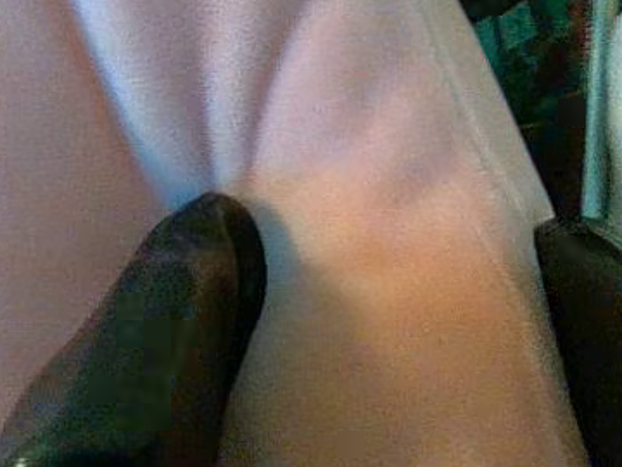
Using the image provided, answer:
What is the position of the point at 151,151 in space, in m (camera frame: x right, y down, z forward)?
(-0.021, -0.011, 0.095)

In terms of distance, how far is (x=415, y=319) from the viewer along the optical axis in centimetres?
9.0

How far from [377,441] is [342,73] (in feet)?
0.154

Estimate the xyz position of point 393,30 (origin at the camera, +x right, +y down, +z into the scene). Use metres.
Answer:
(0.011, -0.028, 0.095)

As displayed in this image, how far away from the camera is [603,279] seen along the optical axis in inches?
3.23

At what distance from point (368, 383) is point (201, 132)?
0.040 meters

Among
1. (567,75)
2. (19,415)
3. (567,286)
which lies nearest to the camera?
(19,415)

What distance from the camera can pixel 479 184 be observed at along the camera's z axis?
0.095 metres

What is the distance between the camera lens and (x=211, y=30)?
0.092 meters

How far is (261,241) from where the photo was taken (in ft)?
0.314

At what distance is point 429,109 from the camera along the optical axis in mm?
95

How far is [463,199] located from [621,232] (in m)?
0.021

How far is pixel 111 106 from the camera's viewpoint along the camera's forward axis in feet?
0.303

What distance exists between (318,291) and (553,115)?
4.9 centimetres

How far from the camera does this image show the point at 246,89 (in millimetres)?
95

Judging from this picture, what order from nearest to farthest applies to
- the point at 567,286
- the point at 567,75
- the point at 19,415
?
the point at 19,415
the point at 567,286
the point at 567,75

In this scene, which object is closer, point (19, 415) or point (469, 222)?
point (19, 415)

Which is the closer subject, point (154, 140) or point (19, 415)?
point (19, 415)

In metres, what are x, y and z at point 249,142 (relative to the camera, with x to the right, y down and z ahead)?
(-0.008, -0.012, 0.097)

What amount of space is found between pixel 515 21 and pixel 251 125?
52mm

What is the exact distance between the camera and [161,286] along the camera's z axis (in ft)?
0.242

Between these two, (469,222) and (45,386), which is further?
(469,222)
